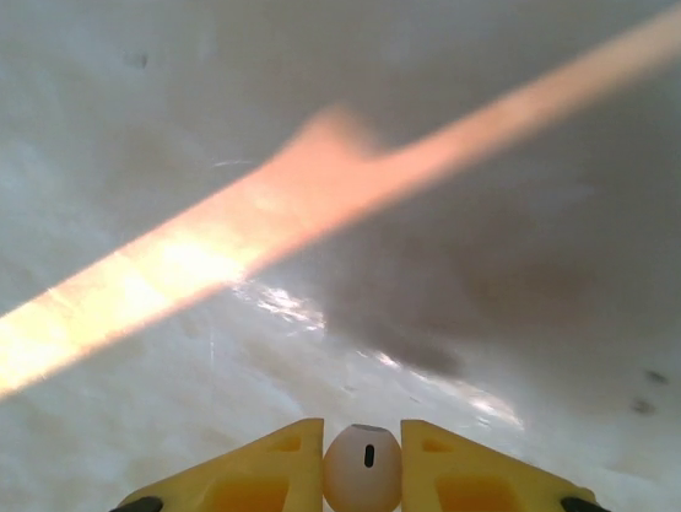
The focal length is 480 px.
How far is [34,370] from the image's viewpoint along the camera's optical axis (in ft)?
0.465

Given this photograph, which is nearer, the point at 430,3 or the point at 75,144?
the point at 430,3

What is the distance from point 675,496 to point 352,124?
121 mm

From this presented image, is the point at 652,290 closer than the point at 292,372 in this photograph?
Yes

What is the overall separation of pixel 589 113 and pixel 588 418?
2.82 inches

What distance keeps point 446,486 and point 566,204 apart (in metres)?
0.066

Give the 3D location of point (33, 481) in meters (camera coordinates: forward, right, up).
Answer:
(0.154, -0.097, -0.071)

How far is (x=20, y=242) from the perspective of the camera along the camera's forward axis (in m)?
0.131

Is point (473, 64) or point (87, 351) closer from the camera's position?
point (473, 64)

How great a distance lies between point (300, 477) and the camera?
0.226ft

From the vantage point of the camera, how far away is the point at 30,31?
11.5 centimetres

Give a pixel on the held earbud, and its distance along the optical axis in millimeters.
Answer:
(363, 469), 85 millimeters

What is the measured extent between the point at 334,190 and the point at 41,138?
75 mm

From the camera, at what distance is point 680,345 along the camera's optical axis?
10.6 centimetres

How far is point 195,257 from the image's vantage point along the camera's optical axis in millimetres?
122

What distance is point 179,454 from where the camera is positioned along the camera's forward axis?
0.140 meters

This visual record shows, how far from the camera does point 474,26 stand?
9.7 centimetres

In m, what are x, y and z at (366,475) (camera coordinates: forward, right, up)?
(0.085, 0.005, -0.039)
